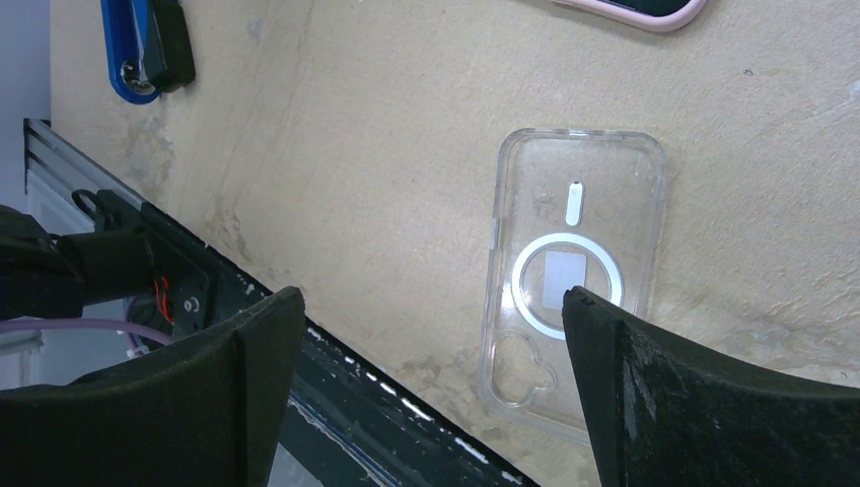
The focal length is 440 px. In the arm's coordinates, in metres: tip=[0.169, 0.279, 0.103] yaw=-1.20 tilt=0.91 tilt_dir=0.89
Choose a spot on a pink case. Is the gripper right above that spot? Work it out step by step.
Pink case: pixel (658, 24)
Where the gripper would land: (532, 259)
Offset right in the image ≈ 0.054 m
Offset up in the image ≈ 0.101 m
Image right, in the arm's axes = (cos(yaw), sin(yaw)) = (cos(-1.20), sin(-1.20)) = (0.362, -0.932)
Image up, in the arm's axes = (-sin(yaw), cos(yaw)) = (0.932, 0.362)
Move = offset right × image right + offset up × image up = 0.054 × (0.362, -0.932) + 0.101 × (0.932, 0.362) = (0.114, -0.014) m
Goal = tip + move = (0.169, 0.279) + (0.114, -0.014) = (0.283, 0.265) m
Distance to move = √(0.114² + (-0.014)²) = 0.115 m
Lined up (within 0.02 m)? 0.115 ≥ 0.02, so no
